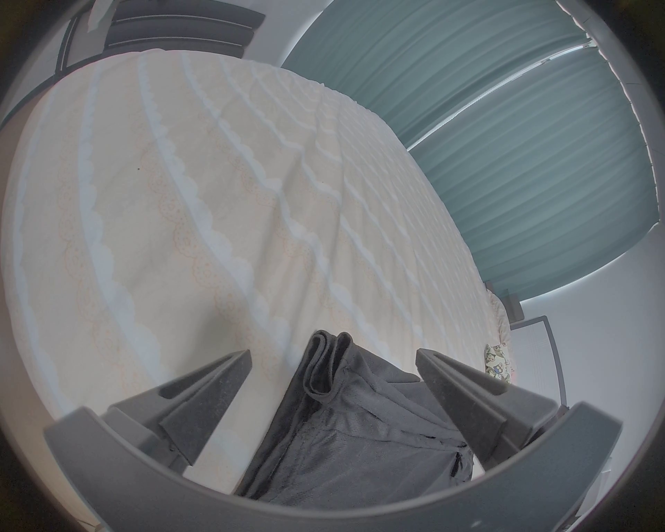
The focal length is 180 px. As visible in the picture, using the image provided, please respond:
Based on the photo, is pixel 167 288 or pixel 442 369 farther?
pixel 167 288

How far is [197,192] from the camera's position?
0.392 feet

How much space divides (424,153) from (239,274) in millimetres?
1629

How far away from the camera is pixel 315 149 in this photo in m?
0.256

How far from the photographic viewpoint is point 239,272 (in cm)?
12.2

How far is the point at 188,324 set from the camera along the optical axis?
90 mm

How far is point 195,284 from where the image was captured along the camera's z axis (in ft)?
0.330

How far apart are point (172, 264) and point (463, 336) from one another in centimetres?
58.7

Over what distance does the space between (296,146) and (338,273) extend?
0.190m

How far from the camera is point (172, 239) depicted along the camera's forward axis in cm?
9.8

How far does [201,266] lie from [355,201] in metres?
0.229

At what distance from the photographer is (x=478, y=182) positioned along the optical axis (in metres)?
1.090

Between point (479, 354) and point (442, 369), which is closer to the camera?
point (442, 369)

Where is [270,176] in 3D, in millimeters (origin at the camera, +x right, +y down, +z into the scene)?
(-65, -94, 173)

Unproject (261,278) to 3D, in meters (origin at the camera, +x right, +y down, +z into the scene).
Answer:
(-0.054, 0.010, 0.133)

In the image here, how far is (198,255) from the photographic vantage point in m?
0.108

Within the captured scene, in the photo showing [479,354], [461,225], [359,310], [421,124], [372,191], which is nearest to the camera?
[359,310]

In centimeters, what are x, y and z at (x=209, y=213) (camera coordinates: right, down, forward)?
(-9.7, -4.2, 12.2)

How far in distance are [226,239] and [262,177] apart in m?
0.082

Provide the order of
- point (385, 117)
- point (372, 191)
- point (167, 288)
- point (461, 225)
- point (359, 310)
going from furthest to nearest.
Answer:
point (461, 225)
point (385, 117)
point (372, 191)
point (359, 310)
point (167, 288)

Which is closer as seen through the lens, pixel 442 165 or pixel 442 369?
pixel 442 369

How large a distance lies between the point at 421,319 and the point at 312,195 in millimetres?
252

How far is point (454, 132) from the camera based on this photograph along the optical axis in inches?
39.21
